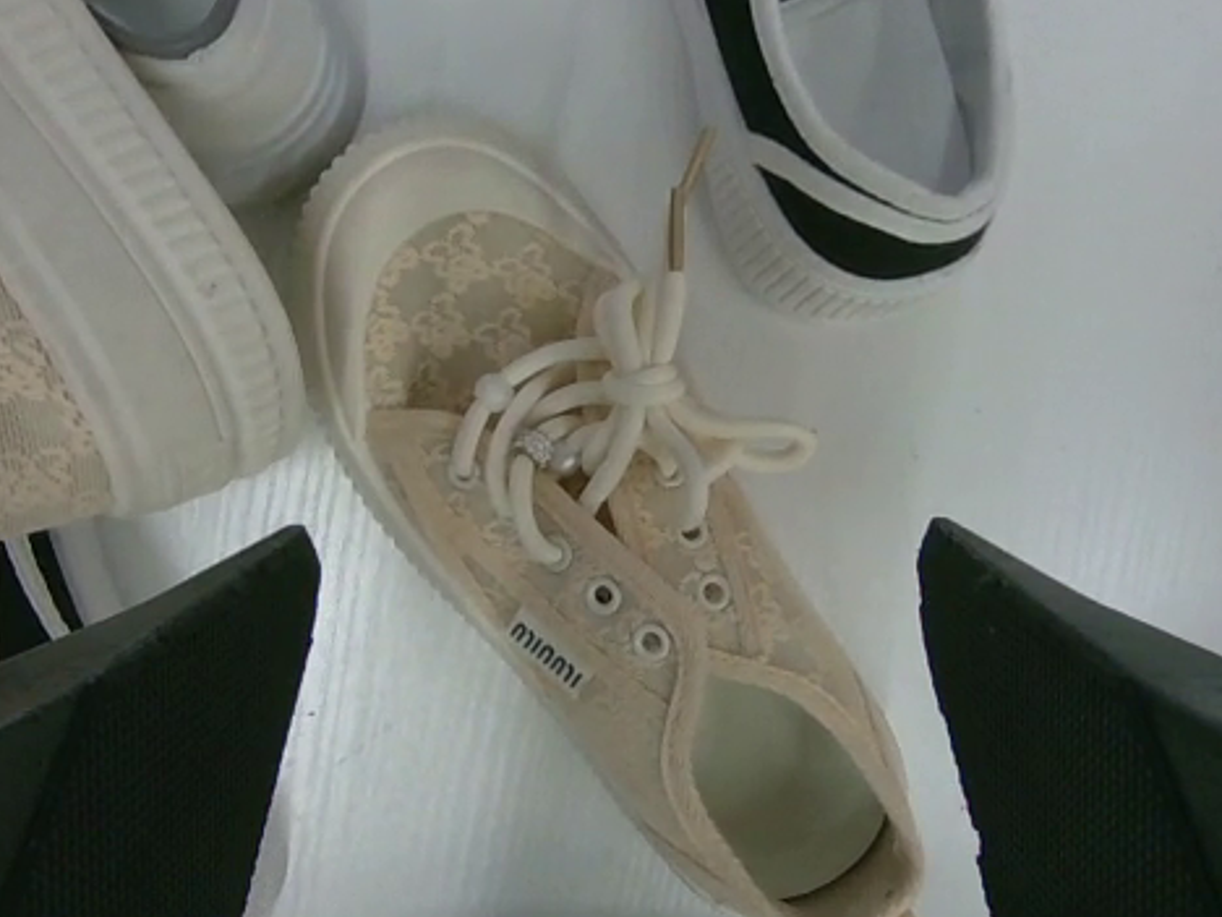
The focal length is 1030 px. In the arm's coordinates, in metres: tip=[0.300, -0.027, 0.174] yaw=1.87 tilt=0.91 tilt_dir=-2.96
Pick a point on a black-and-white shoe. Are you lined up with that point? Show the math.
Black-and-white shoe: at (847, 105)
Going straight down, the gripper lands at: (554, 502)
Offset right in the image ≈ 0.094 m
Offset up in the image ≈ 0.117 m
Image right, in the arm's axes = (cos(yaw), sin(yaw)) = (cos(1.87), sin(1.87)) = (-0.295, 0.956)
Image up, in the arm's axes = (-sin(yaw), cos(yaw)) = (-0.956, -0.295)
Move = offset right × image right + offset up × image up = 0.094 × (-0.295, 0.956) + 0.117 × (-0.956, -0.295) = (-0.140, 0.055) m
New position = tip + move = (0.300, -0.027) + (-0.140, 0.055) = (0.160, 0.028) m
Distance to move = √((-0.140)² + 0.055²) = 0.150 m
Lined up (within 0.02 m)? 0.150 ≥ 0.02, so no
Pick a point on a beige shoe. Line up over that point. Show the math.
Beige shoe: at (528, 440)
Going straight down, the gripper lands at: (554, 502)
Offset right in the image ≈ -0.006 m
Offset up in the image ≈ 0.015 m
Image right, in the arm's axes = (cos(yaw), sin(yaw)) = (cos(1.87), sin(1.87)) = (-0.295, 0.956)
Image up, in the arm's axes = (-sin(yaw), cos(yaw)) = (-0.956, -0.295)
Move = offset right × image right + offset up × image up = -0.006 × (-0.295, 0.956) + 0.015 × (-0.956, -0.295) = (-0.013, -0.010) m
New position = tip + move = (0.300, -0.027) + (-0.013, -0.010) = (0.287, -0.037) m
Distance to move = √((-0.013)² + (-0.010)²) = 0.016 m
Lined up before moving (within 0.02 m)? 0.016 < 0.02, so yes
